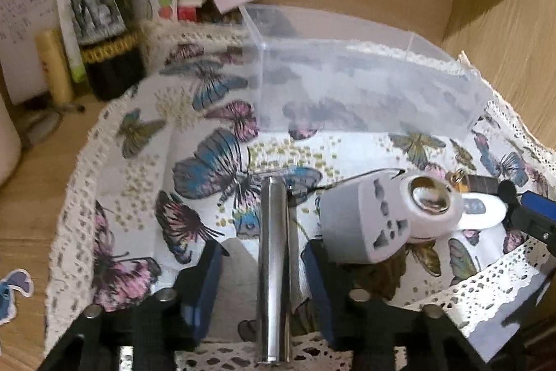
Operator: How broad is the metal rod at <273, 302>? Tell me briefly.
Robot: Close to 1.5 cm.
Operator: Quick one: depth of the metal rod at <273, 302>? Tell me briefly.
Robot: The depth is 10.3 cm.
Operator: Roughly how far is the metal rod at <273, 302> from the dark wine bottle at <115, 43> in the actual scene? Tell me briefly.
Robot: About 25.8 cm, straight-line.
